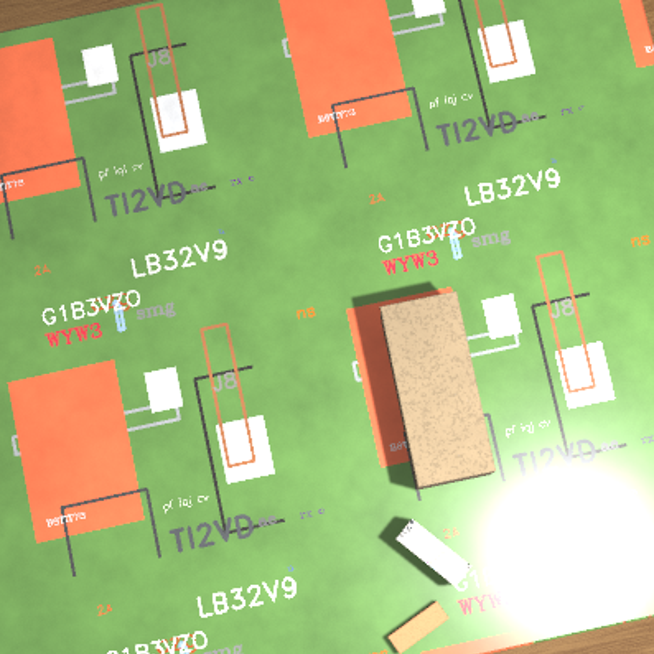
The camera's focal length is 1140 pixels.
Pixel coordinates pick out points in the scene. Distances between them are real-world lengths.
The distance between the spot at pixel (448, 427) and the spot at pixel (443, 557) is 0.109 m.
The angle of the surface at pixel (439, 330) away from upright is 90 degrees.
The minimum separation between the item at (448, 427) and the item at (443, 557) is 0.025 m.
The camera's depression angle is 79 degrees.
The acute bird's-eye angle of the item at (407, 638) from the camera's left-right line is 35 degrees.
